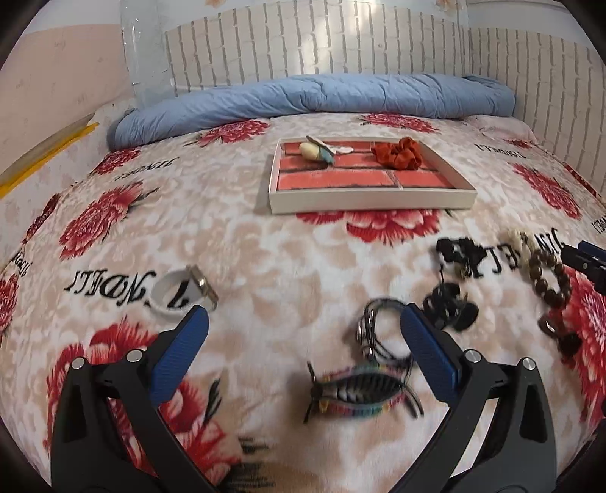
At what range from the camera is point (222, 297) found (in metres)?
0.222

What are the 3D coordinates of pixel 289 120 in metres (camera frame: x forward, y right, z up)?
(0.737, -0.047, 0.419)

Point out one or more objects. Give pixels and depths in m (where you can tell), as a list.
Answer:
- red scrunchie (398, 151): 0.417 m
- floral blanket (264, 235): 0.289 m
- white ring-shaped watch (177, 292)
- striped hair clip (360, 390): 0.128 m
- dark cord bracelet (378, 325)
- rolled blue quilt (303, 94): 0.758 m

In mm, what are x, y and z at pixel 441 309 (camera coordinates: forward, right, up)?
(154, 108, -53)

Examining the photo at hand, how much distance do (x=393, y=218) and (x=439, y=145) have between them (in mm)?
366

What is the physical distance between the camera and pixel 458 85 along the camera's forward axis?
0.693m

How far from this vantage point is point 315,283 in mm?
231

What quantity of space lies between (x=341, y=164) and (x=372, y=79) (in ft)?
2.246

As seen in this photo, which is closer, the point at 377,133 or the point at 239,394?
the point at 239,394

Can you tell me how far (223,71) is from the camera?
0.975 meters

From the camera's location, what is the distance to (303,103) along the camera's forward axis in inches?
30.62

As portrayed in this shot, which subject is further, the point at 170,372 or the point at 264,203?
the point at 264,203

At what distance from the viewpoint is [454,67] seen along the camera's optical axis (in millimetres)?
922

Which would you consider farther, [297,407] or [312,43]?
[312,43]

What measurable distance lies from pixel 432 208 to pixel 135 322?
0.419 meters

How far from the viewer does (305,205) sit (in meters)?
0.313

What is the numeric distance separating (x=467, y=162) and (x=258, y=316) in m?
0.539

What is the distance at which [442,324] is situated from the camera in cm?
15.7
